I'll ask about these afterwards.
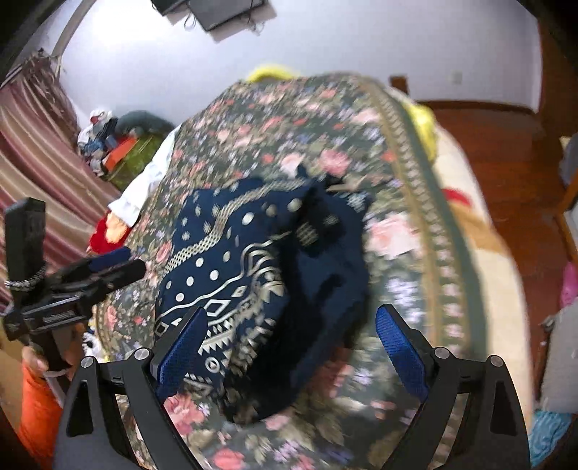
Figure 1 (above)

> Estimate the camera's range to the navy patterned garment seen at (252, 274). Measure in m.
0.151 m
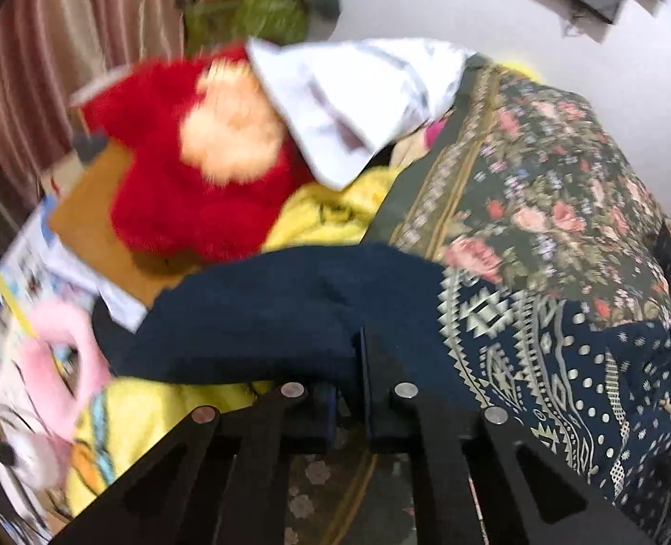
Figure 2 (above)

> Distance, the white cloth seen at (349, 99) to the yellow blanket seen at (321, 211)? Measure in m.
0.136 m
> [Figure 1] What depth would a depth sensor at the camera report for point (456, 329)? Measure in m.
0.145 m
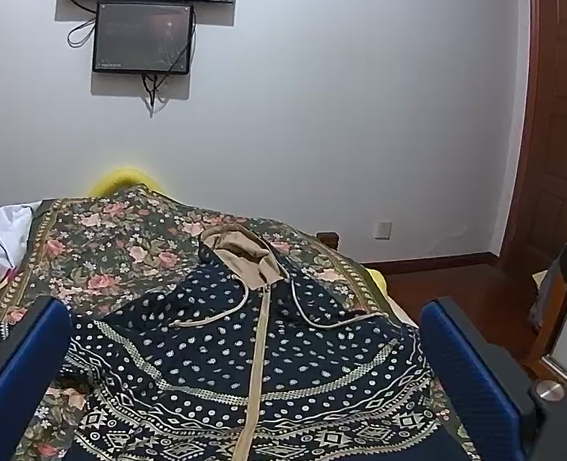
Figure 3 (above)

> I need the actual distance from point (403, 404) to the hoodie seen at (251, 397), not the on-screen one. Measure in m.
0.190 m
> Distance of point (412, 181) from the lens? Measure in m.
2.167 m
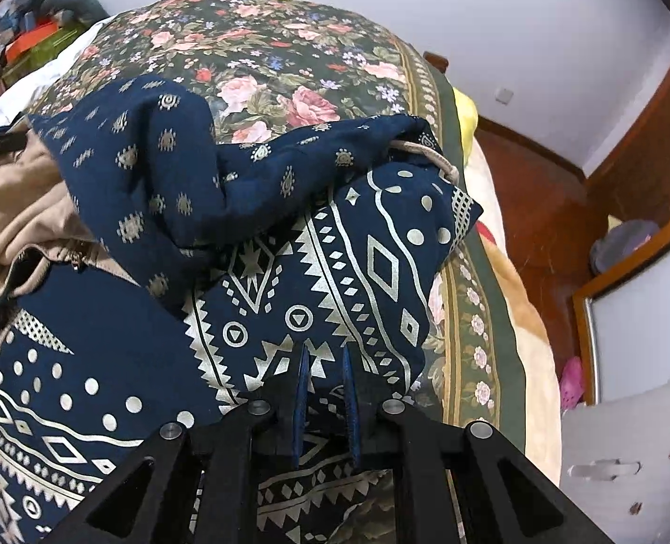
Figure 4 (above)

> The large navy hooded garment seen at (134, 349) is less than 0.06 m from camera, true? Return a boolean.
false
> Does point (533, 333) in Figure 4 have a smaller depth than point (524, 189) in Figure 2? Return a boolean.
true
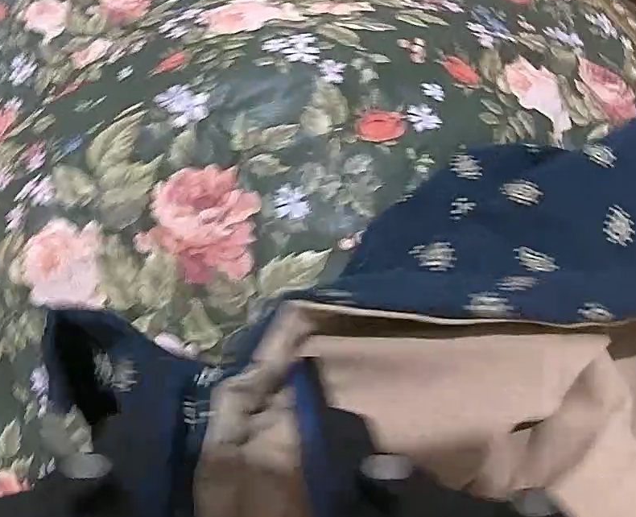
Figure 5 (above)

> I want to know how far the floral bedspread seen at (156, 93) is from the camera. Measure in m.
0.227 m
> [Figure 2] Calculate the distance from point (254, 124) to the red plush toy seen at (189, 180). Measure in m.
0.077 m
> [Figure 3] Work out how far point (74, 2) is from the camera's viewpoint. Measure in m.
1.388 m
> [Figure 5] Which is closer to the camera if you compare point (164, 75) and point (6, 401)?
point (6, 401)
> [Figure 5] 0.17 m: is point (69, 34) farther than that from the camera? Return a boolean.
true
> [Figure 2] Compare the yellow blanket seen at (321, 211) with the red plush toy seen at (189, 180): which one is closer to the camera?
the red plush toy
